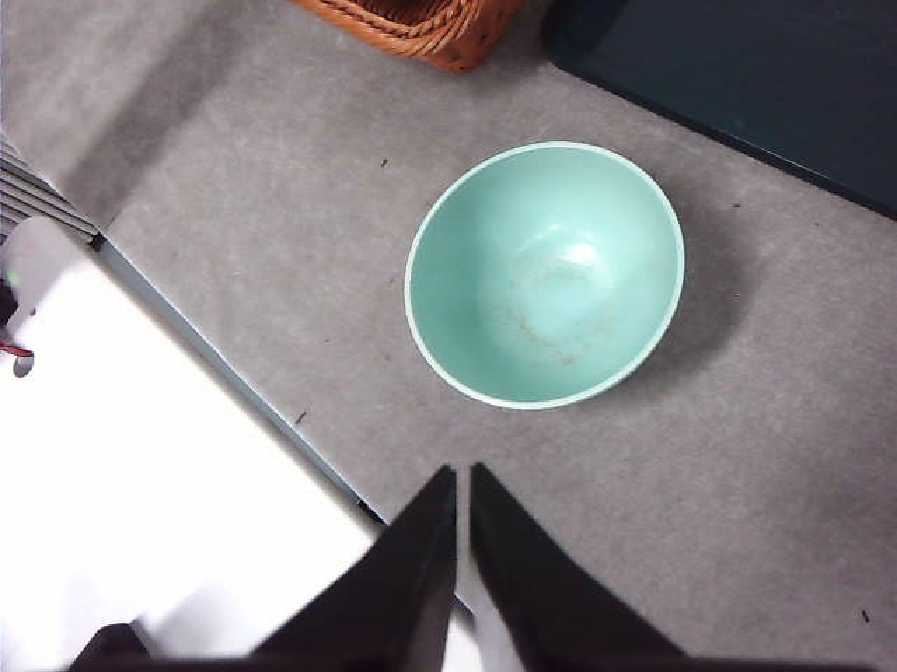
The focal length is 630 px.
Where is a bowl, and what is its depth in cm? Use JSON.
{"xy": [547, 259], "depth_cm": 31.8}
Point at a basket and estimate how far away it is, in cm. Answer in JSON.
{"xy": [450, 34], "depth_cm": 31.0}
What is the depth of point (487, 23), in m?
0.341
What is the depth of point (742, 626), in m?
0.254
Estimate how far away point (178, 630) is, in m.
0.336
